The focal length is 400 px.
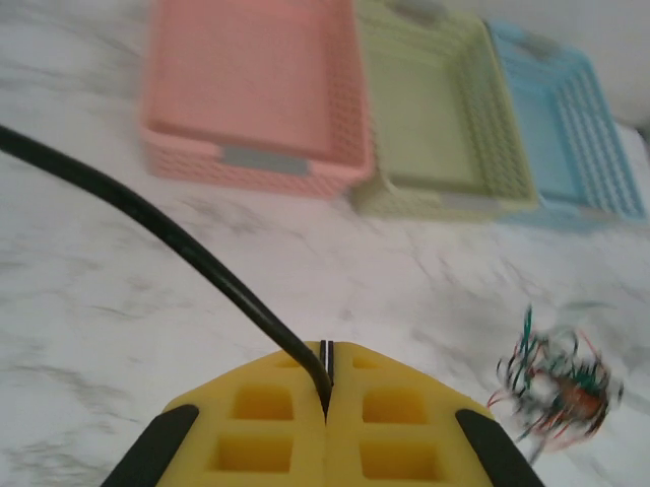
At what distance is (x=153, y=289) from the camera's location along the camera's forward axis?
0.350 m

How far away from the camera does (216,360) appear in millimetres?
349

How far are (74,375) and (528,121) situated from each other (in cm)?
69.8

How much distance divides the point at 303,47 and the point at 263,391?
52.0 cm

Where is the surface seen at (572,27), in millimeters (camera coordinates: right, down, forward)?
(385, -332, 605)

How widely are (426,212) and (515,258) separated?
0.552 ft

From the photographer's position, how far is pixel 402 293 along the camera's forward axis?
44.5 cm

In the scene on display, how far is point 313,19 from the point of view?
0.514m

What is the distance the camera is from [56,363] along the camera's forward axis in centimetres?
30.5

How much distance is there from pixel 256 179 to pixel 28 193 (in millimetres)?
197

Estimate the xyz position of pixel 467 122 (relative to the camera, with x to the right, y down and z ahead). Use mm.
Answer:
(205, -171, 561)

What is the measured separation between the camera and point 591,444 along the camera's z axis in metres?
0.471

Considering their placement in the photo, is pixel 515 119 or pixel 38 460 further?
pixel 515 119

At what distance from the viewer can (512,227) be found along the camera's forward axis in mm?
547

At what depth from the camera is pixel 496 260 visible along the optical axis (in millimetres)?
515

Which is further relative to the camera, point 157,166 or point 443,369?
point 443,369

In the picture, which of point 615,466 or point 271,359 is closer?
point 271,359
